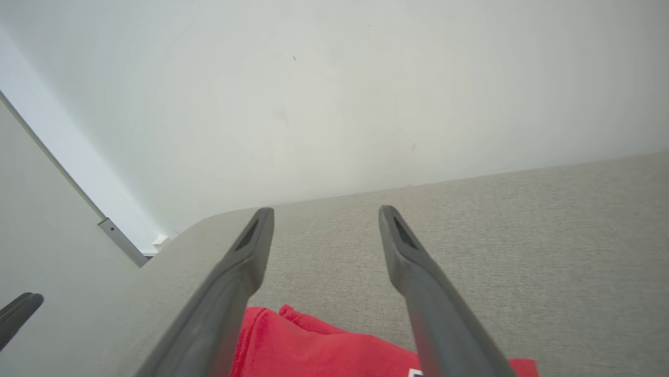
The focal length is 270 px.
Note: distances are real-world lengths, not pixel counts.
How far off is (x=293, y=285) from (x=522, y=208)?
0.264 metres

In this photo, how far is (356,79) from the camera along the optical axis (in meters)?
0.517

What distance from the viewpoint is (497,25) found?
399 millimetres

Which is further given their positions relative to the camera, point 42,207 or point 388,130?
point 42,207

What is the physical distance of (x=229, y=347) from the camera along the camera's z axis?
0.066 m

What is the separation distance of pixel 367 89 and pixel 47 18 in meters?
0.977

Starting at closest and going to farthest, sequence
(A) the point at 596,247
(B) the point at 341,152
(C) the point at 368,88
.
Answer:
(A) the point at 596,247
(C) the point at 368,88
(B) the point at 341,152

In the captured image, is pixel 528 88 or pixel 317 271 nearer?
pixel 317 271

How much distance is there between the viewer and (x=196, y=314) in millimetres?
62

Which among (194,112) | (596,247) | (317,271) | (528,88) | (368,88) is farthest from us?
(194,112)

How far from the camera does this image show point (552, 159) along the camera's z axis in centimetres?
46.8

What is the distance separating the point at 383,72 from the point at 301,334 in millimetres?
455

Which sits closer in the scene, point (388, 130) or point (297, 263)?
point (297, 263)

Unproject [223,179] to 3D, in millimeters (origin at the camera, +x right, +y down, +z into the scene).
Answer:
(-340, -27, 814)

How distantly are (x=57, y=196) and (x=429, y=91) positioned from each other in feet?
4.239

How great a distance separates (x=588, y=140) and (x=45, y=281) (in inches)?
61.59

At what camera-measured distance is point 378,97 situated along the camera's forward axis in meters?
0.520

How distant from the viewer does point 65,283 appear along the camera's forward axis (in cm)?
92.4

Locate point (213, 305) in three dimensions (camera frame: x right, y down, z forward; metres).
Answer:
(-0.030, 0.029, 0.065)

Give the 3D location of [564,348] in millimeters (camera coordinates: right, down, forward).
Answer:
(148, 102, 163)

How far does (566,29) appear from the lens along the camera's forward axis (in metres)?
0.370

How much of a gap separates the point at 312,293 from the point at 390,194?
20.4cm

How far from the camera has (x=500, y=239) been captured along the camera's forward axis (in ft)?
0.830
